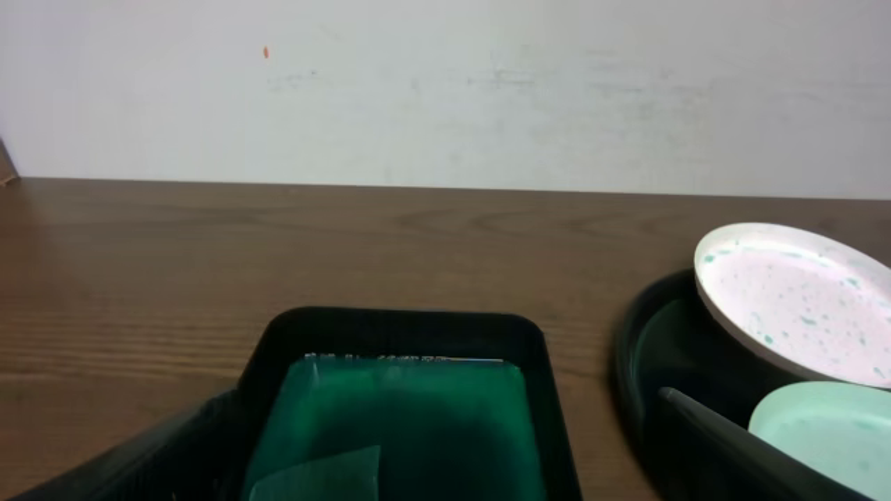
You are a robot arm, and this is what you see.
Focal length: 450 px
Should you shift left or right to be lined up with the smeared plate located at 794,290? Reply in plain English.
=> I'm going with right.
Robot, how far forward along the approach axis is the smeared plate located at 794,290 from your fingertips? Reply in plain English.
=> 27.1 cm forward.
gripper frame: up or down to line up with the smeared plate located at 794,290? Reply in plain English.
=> Move the gripper down.
